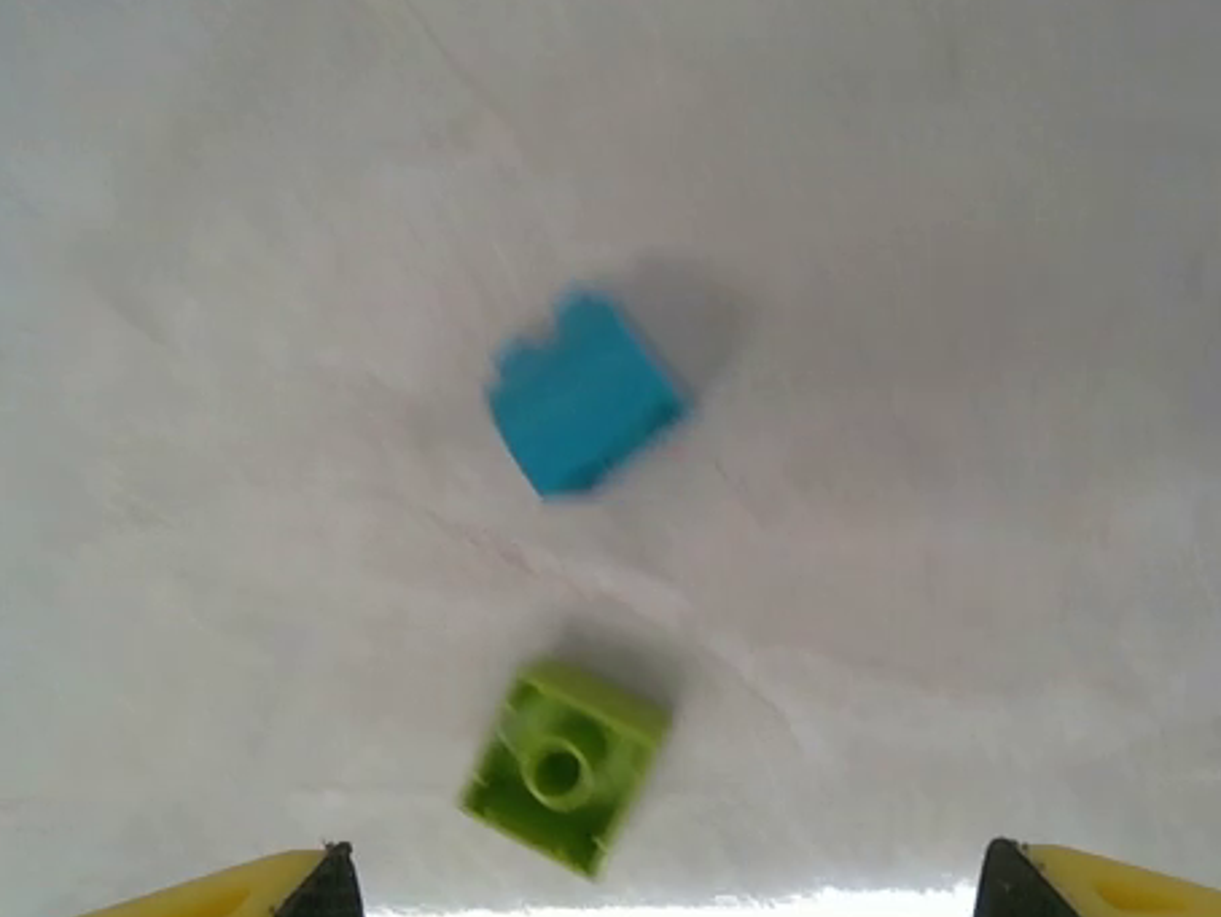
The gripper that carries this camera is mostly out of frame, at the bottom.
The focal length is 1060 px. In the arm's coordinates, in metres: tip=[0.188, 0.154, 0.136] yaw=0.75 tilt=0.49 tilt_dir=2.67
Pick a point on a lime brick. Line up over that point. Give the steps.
Lime brick: pixel (571, 770)
Spot straight below the gripper: (776, 672)
Gap right in the image ~ -0.041 m
Gap up in the image ~ -0.018 m
Image right, in the arm's axes = (cos(yaw), sin(yaw)) = (cos(0.75), sin(0.75)) = (0.732, 0.682)
Image up, in the arm's axes = (-sin(yaw), cos(yaw)) = (-0.682, 0.732)
Move = gap right * image right + gap up * image up = -0.041 * (0.732, 0.682) + (-0.018) * (-0.682, 0.732) = (-0.018, -0.041) m
Target = tip + move = (0.188, 0.154) + (-0.018, -0.041) = (0.170, 0.113) m
Distance to move = sqrt((-0.018)**2 + (-0.041)**2) = 0.045 m
Lined up already (within 0.02 m)? 0.045 >= 0.02, so no
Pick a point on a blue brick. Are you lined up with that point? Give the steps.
Blue brick: pixel (584, 396)
Spot straight below the gripper: (776, 672)
Gap right in the image ~ -0.033 m
Gap up in the image ~ 0.055 m
Image right, in the arm's axes = (cos(yaw), sin(yaw)) = (cos(0.75), sin(0.75)) = (0.732, 0.682)
Image up, in the arm's axes = (-sin(yaw), cos(yaw)) = (-0.682, 0.732)
Move = gap right * image right + gap up * image up = -0.033 * (0.732, 0.682) + 0.055 * (-0.682, 0.732) = (-0.062, 0.018) m
Target = tip + move = (0.188, 0.154) + (-0.062, 0.018) = (0.126, 0.172) m
Distance to move = sqrt((-0.062)**2 + 0.018**2) = 0.065 m
Lined up (within 0.02 m)? 0.065 >= 0.02, so no
